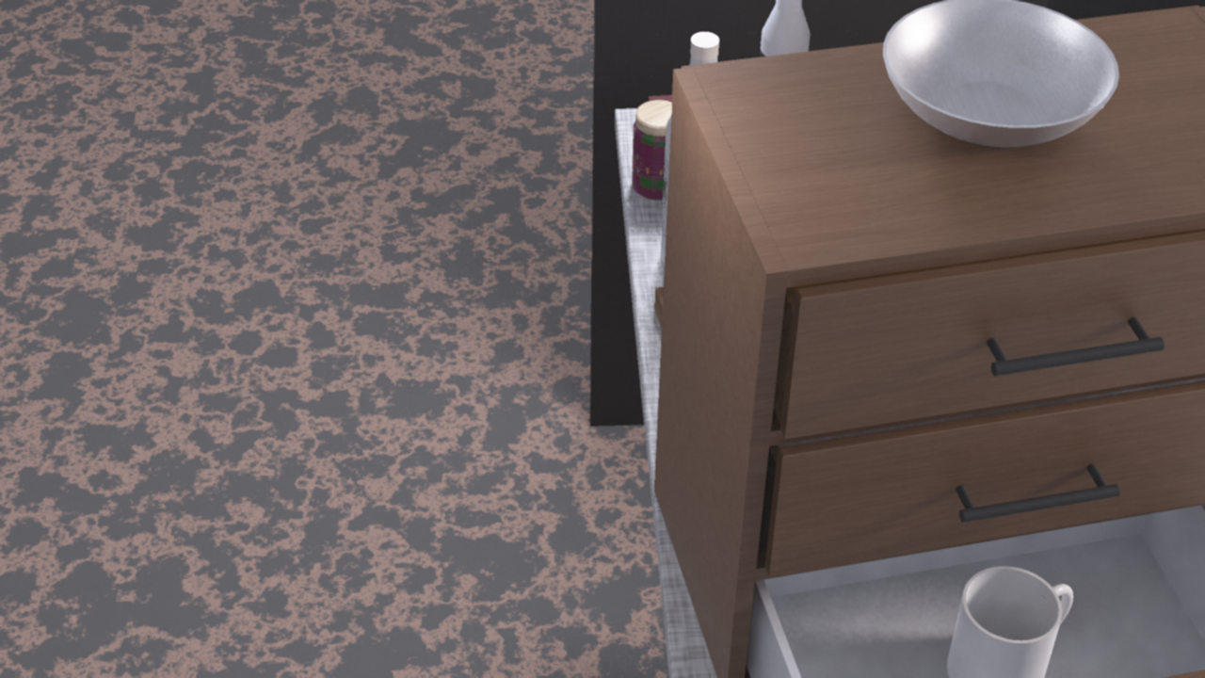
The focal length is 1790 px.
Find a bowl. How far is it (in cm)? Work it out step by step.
Position in the image: (999, 71)
Opposite edges: (889, 73), (1118, 73)
Apparent size = 1118 - 889 = 229 px
Physical size ≈ 18.1 cm
Distance = focal length · physical size / apparent size = 1790 · 18.1 / 229 = 141.5 cm
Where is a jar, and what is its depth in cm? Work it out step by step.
Position in the image: (650, 148)
Opposite edges: (644, 196), (654, 101)
Apparent size = √((654 - 644)² + (196 - 101)²) = 96 px
Physical size ≈ 11.9 cm
Distance = focal length · physical size / apparent size = 1790 · 11.9 / 96 = 221.9 cm
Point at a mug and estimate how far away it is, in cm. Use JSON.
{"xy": [1008, 617], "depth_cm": 167.2}
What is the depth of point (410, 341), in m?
3.397
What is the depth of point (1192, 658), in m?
1.680
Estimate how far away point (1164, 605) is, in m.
1.727
